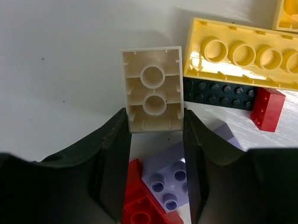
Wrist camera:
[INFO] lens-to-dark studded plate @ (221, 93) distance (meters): 0.143
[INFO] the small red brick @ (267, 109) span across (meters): 0.016
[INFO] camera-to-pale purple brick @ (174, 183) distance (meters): 0.141
